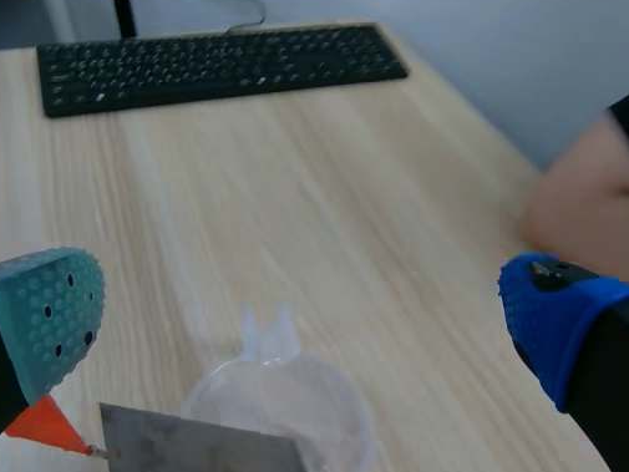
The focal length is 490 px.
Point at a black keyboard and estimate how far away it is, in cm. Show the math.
Location: (128, 74)
Opposite edges: (40, 82), (389, 47)
Size in the image = sqrt((389 - 40)^2 + (82 - 47)^2) = 351 px
True size: about 41.0 cm
Distance = focal length * true size / size in the image = 490 * 41.0 / 351 = 57.2 cm
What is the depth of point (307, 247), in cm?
42.0
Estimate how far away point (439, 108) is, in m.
0.586
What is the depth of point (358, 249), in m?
0.426
